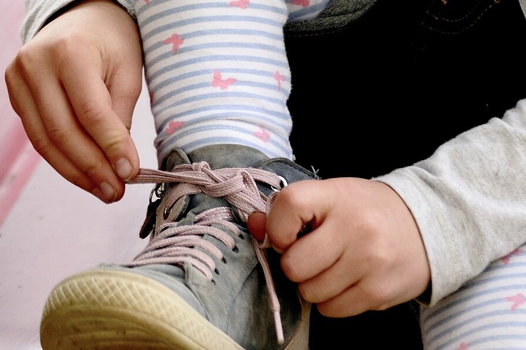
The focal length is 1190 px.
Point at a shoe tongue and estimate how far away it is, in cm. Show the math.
Pixel: (216, 163)
Opposite edges: (165, 168), (258, 150)
Span in the image = √((258 - 165)² + (168 - 150)²) = 95 px
Physical span ≈ 4.4 cm
Depth = focal length · physical span / span in the image = 1190 · 4.4 / 95 = 55.1 cm
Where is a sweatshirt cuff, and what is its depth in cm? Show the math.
Pixel: (432, 233)
Opposite edges: (407, 167), (454, 290)
Span in the image = √((454 - 407)² + (290 - 167)²) = 132 px
Physical span ≈ 5.7 cm
Depth = focal length · physical span / span in the image = 1190 · 5.7 / 132 = 51.4 cm
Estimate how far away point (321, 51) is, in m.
0.667
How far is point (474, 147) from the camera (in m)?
0.532
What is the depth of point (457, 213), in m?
0.515
